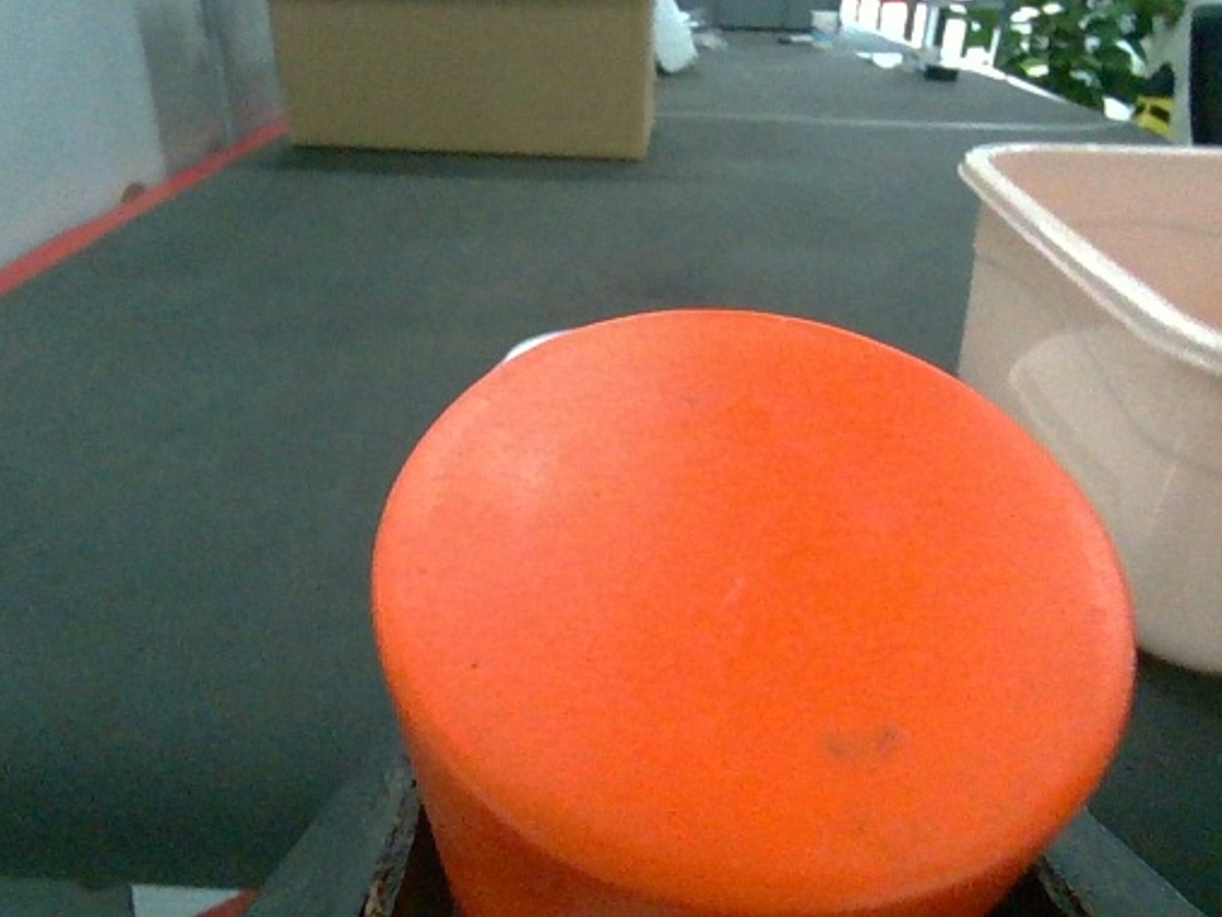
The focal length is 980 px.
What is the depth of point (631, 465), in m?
0.064
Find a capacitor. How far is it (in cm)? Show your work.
Position in the image: (751, 631)
Edges: (388, 688), (1134, 688)
Size in pixels = 1134 - 388 = 746 px
True size: about 4.7 cm
Distance from the camera = focal length * true size / size in pixels = 980 * 4.7 / 746 = 6.2 cm
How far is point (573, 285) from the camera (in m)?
0.803
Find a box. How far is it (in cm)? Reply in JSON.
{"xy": [1179, 393], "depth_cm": 33.4}
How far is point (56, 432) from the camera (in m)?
0.565
